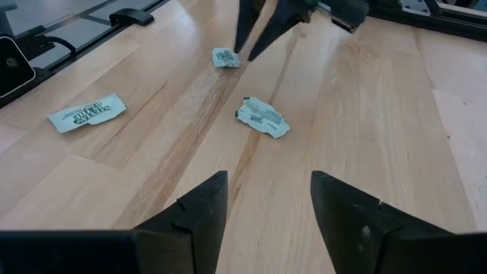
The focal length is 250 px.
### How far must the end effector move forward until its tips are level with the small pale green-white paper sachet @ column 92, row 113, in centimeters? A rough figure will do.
12

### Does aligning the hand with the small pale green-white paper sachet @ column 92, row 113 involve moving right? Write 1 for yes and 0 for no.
0

